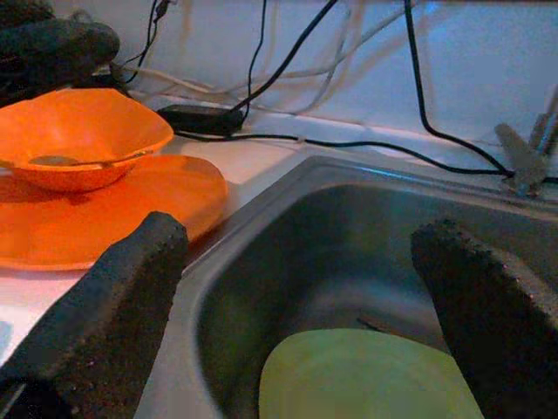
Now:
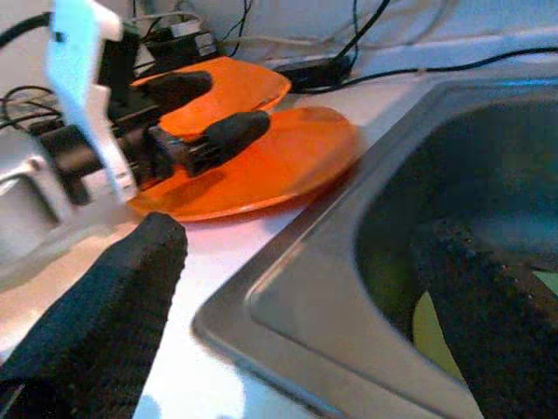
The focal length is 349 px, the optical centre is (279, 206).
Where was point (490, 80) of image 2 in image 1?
[350, 162]
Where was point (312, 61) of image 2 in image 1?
[207, 108]
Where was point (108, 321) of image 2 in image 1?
on the gripper
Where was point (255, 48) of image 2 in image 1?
[153, 80]
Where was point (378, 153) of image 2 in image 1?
[245, 215]
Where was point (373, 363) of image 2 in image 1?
out of view
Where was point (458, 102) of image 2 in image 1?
[322, 177]
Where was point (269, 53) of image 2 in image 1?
[167, 89]
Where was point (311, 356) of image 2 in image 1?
out of view
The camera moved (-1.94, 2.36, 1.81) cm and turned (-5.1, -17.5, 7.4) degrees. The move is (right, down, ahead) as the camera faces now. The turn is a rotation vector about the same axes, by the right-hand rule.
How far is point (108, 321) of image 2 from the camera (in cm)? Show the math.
In image 1: it moves with the camera, so can't triangulate
Depth ≈ 6.0 cm
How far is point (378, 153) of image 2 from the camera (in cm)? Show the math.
In image 1: (245, 215)
Lens distortion: small
Without the rotation = (245, 215) rotated by (5.1, 17.5, -7.4) degrees = (352, 181)
Disparity in y = 181 - 153 = 28 px
Pixels from centre = 181 - 206 = -25 px
Depth = (focal length · move down - pixels from centre · move ahead) / disparity = (349 · 2.36 - (-25) · 1.81) / 28 = (823.64 - (-45.25)) / 28 = 868.89 / 28 = 31.0 cm
